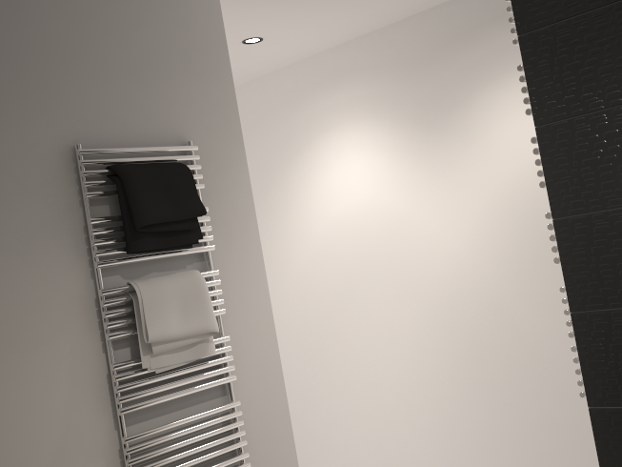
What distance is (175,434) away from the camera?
110 inches

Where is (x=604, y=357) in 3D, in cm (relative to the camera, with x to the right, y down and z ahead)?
(84, 36, 241)

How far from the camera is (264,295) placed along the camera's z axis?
3204 mm

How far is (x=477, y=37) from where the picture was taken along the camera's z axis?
13.0 ft

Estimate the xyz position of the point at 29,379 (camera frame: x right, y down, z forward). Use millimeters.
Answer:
(-823, 426, 2524)

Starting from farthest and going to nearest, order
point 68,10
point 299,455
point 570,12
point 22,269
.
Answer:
point 299,455
point 68,10
point 22,269
point 570,12

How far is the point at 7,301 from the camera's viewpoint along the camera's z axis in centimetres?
251

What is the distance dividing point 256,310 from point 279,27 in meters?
1.54

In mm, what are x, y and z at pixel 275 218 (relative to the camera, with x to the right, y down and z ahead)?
(-210, -90, 5061)

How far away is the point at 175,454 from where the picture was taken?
2838 millimetres

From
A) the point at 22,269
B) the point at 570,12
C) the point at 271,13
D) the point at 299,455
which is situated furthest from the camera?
the point at 299,455

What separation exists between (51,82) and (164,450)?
1.23 meters

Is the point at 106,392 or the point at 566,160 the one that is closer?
the point at 566,160

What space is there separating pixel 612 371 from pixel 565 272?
31 centimetres

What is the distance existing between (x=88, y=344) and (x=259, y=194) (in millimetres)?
2567

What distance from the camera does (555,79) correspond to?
2421mm

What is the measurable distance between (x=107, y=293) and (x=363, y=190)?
2.12 m

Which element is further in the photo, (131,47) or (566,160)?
(131,47)

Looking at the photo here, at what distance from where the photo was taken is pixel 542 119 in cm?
247

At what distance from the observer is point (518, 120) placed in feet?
12.6

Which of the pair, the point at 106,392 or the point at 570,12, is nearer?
the point at 570,12

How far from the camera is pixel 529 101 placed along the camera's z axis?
2555mm

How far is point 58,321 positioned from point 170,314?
354 mm
